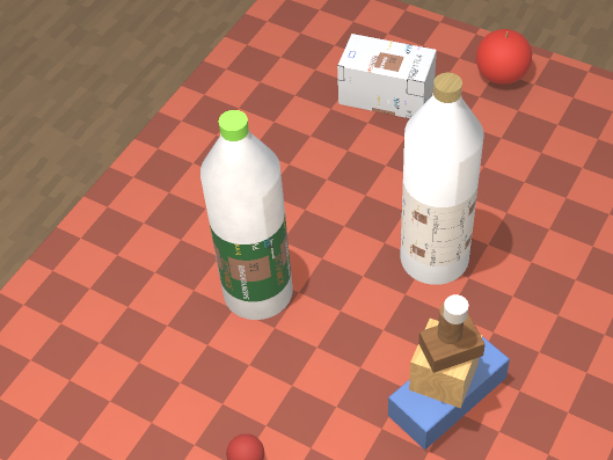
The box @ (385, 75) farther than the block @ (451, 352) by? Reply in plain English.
It's 1.1 feet deeper.
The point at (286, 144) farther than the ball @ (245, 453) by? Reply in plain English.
It's 1.1 feet deeper.
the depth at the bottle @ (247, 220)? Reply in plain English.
Estimated at 3.9 feet.
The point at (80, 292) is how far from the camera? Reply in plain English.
About 4.5 feet from the camera.
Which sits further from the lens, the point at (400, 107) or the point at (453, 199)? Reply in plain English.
The point at (400, 107), by depth.
